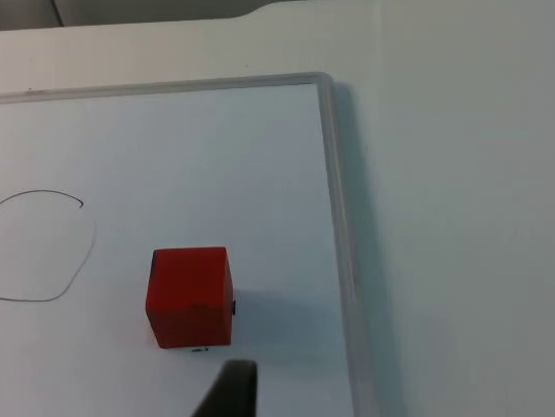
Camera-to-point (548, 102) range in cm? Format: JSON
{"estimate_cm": 58.7}

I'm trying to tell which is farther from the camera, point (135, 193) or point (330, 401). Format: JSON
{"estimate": "point (135, 193)"}

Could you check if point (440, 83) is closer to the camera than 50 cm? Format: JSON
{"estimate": false}

